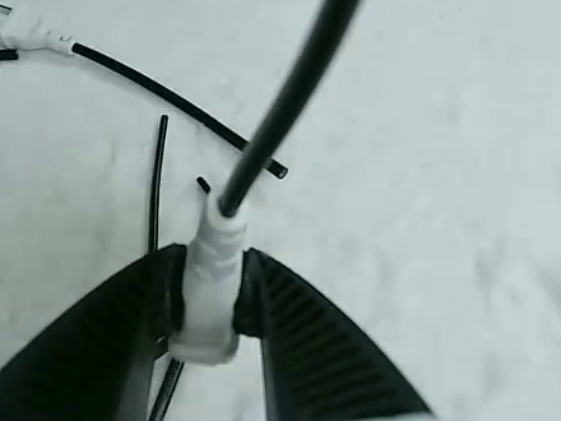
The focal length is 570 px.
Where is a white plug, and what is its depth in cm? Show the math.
Position in the image: (203, 317)
Edge pixels: (184, 272), (240, 283)
Size in the image = √((240 − 184)² + (283 − 272)²) = 57 px
Actual size ≈ 1.3 cm
Depth = focal length × actual size ÷ size in the image = 570 × 1.3 ÷ 57 = 13.0 cm
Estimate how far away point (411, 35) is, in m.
0.268
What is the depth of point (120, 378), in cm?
9.3
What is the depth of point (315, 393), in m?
0.091
